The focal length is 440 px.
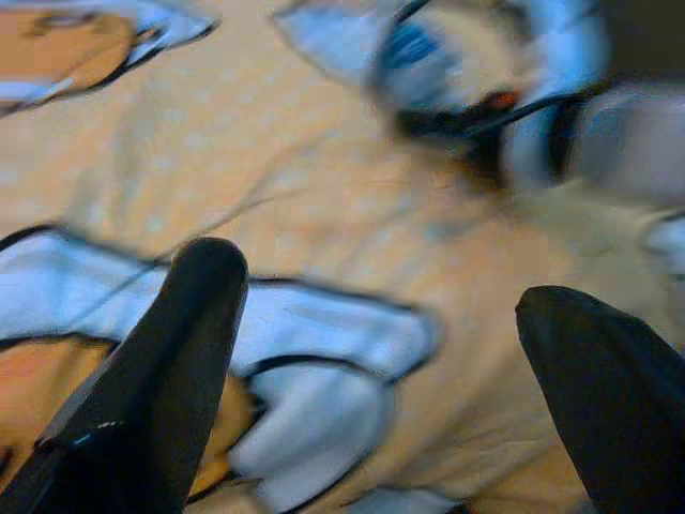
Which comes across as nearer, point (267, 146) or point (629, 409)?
point (629, 409)

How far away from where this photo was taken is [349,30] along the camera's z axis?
0.37m

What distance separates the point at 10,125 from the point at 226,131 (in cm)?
11.2

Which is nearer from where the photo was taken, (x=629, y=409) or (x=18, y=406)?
(x=629, y=409)

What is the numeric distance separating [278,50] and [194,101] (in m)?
0.09

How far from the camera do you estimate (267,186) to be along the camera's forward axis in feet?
0.84

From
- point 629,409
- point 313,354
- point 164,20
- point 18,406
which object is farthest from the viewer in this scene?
point 164,20

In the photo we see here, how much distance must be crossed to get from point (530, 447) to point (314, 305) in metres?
0.25

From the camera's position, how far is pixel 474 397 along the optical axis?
0.891 feet

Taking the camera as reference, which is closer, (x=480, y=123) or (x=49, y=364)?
(x=49, y=364)

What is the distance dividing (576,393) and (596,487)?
0.02 meters

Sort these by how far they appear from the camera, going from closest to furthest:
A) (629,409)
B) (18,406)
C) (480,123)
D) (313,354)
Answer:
(629,409) < (18,406) < (313,354) < (480,123)

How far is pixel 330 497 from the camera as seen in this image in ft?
0.87

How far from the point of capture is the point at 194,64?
297 millimetres

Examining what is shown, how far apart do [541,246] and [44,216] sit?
28.9cm

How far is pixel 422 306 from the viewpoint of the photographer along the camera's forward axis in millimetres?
254

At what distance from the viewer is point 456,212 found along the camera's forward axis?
285 mm

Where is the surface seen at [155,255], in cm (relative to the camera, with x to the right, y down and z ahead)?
(-9.6, -0.1, 21.9)

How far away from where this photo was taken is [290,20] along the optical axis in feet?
1.17

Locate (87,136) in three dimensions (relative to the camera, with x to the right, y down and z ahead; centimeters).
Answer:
(-14.4, -6.7, 24.0)

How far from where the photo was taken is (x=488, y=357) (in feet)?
0.87

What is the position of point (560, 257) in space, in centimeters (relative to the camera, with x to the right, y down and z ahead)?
(14.4, 0.0, 29.2)

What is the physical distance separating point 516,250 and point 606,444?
0.23 meters
